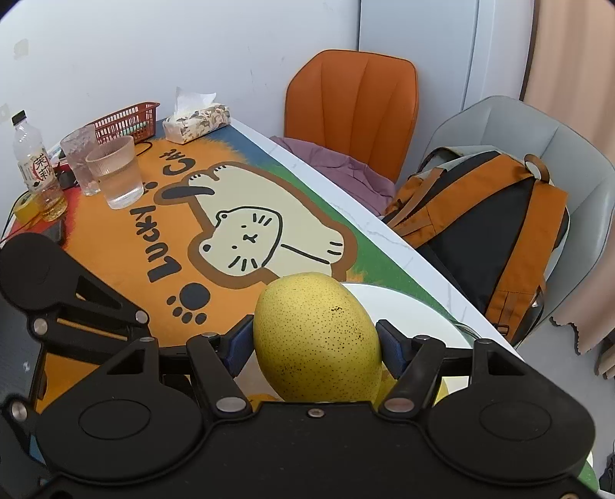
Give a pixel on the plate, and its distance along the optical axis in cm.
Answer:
(415, 311), 22.5 cm

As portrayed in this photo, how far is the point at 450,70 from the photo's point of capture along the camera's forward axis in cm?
67.6

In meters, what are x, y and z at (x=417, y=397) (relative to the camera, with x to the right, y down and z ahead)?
(0.024, 0.034, 0.059)

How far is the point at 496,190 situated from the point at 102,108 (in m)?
1.03

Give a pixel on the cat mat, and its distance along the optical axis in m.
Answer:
[246,233], 0.348 m

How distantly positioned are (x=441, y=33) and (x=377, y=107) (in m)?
0.35

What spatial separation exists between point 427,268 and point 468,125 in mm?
452

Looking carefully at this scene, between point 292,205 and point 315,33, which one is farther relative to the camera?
point 315,33

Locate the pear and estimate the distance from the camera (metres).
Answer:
(317, 342), 0.107 metres

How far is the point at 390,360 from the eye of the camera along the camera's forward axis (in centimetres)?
11.1

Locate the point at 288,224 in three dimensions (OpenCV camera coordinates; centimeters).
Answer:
(-3.4, -3.7, 36.2)

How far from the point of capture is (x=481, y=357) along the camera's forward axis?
0.08m

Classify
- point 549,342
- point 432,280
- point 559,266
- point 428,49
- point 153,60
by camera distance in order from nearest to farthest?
point 432,280, point 559,266, point 153,60, point 428,49, point 549,342

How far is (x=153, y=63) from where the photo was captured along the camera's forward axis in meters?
0.61

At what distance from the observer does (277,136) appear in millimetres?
1033

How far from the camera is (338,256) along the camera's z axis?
323mm

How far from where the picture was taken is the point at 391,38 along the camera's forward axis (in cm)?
77.3

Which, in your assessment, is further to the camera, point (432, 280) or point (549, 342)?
point (549, 342)

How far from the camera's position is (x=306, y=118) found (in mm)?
967

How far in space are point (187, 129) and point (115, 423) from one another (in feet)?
2.08
